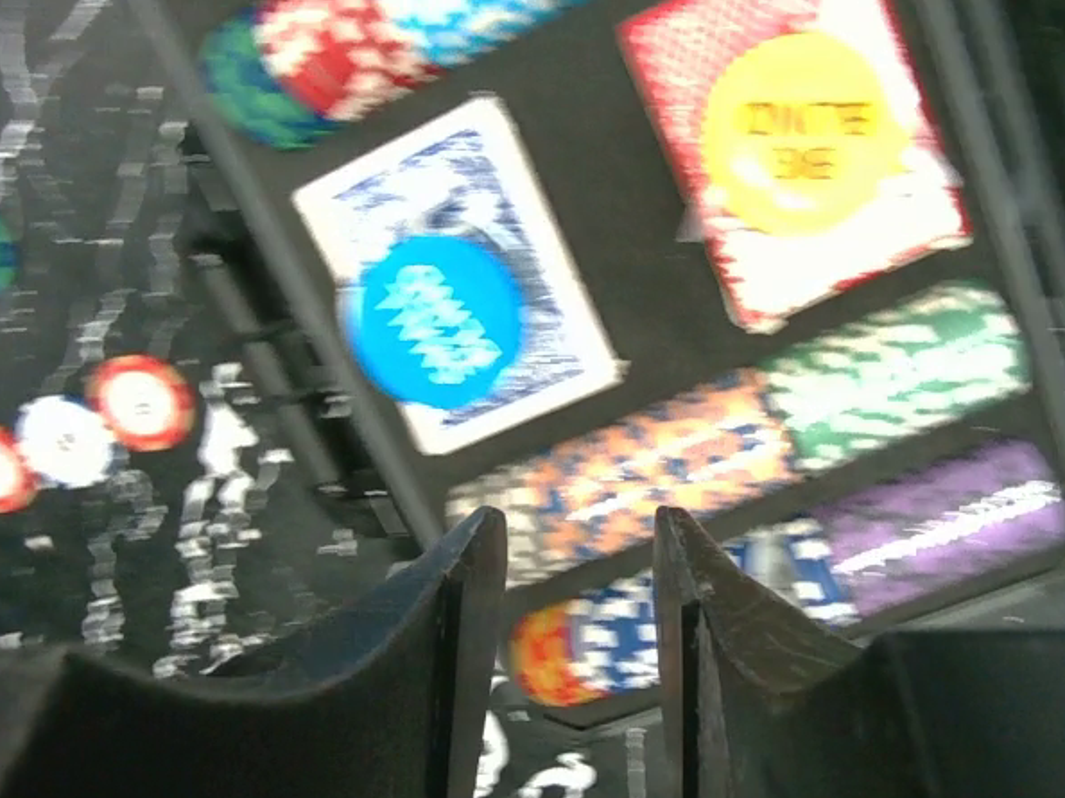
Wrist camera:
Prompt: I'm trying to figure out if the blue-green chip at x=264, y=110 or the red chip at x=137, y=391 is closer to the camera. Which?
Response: the blue-green chip

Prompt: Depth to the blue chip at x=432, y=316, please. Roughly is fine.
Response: around 22 cm

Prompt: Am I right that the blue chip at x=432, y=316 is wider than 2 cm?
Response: yes

